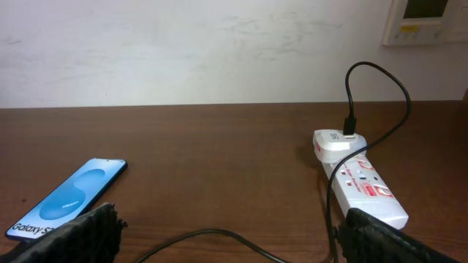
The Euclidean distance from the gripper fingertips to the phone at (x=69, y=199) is thirty-three centimetres.
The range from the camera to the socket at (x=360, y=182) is thirty-one centimetres.
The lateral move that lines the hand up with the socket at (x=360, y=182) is seventeen centimetres to the right.
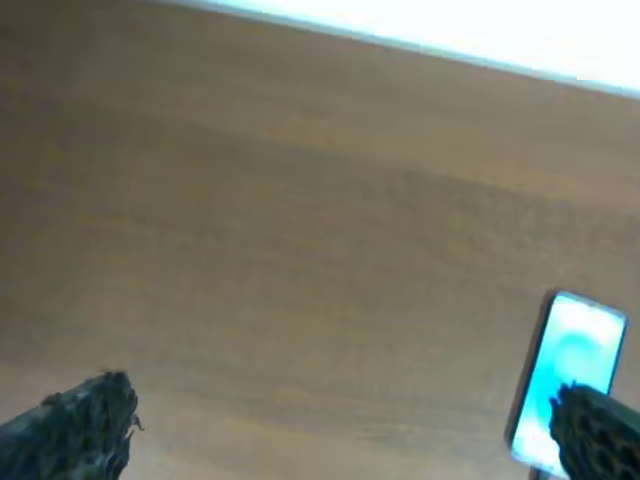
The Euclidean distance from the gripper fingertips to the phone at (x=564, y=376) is forty-one centimetres.
